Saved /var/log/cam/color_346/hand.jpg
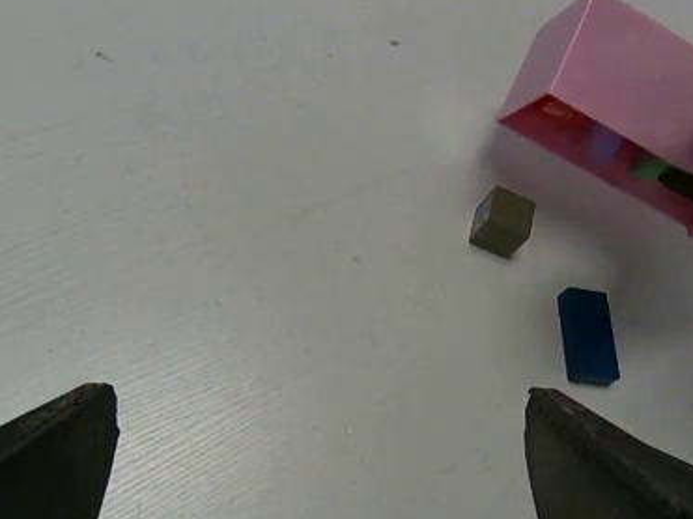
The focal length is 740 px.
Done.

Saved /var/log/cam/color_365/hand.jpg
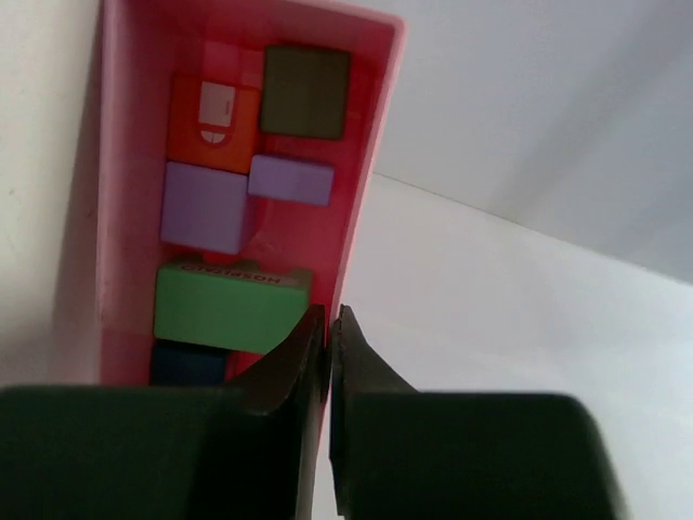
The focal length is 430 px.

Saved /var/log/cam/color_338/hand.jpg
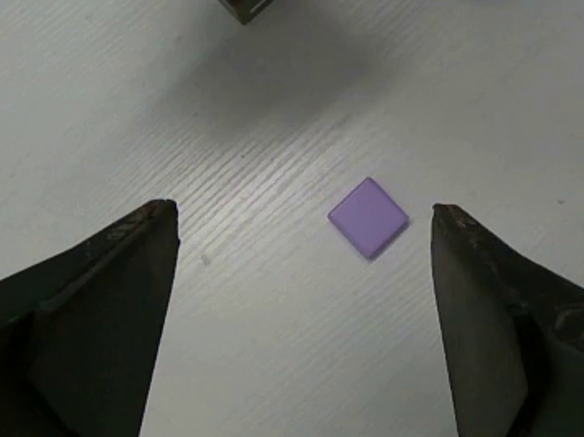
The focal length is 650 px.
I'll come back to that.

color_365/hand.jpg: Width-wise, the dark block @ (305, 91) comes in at 0.028 metres.
